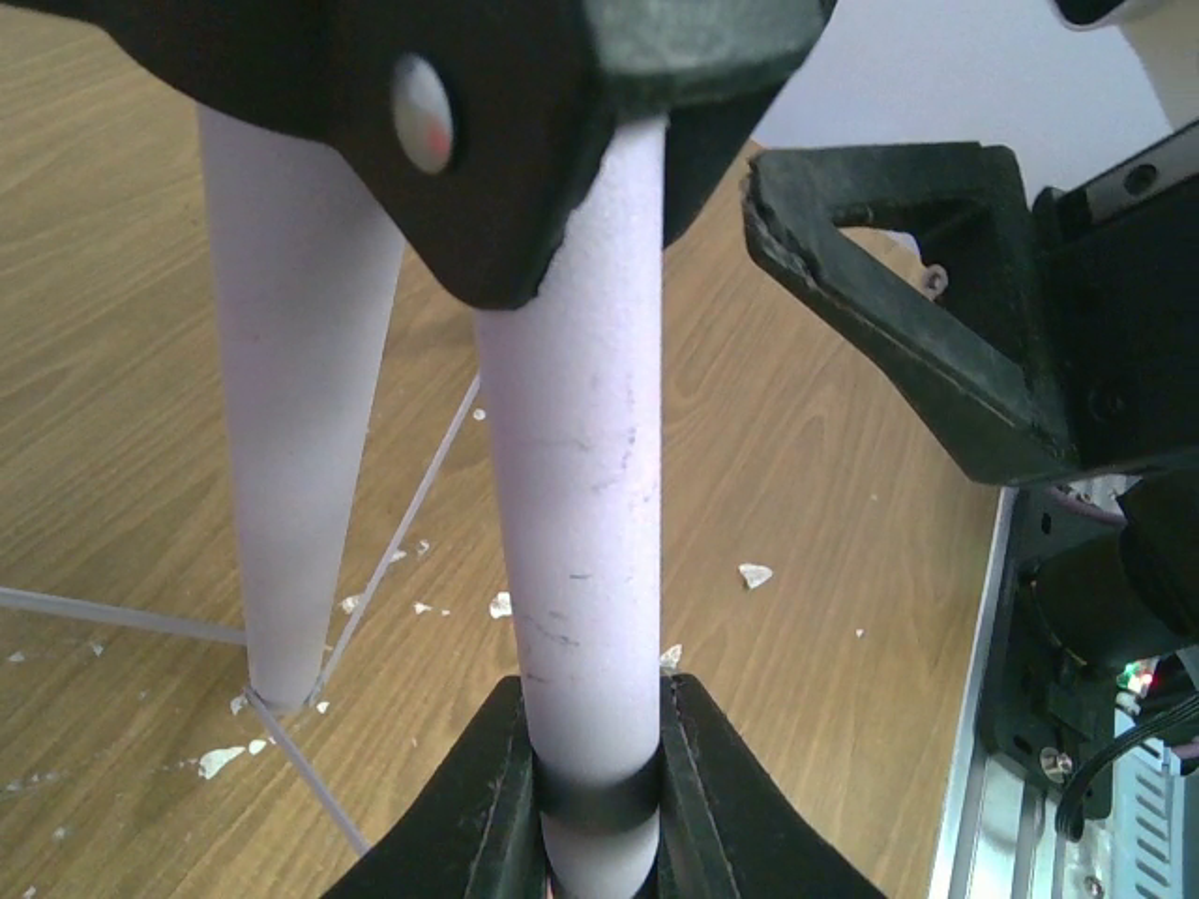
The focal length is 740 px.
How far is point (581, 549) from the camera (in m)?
0.06
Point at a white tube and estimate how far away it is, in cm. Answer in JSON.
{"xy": [568, 364], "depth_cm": 5.4}
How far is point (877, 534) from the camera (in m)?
0.39
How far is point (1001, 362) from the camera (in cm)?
12.8
